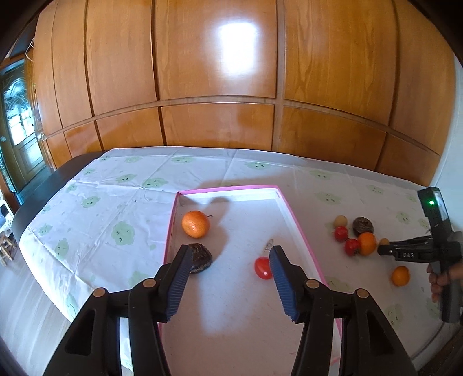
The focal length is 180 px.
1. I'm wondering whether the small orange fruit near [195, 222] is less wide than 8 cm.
yep
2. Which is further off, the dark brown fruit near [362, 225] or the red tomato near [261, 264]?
the dark brown fruit
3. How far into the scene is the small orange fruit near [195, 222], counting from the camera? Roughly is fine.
24 cm
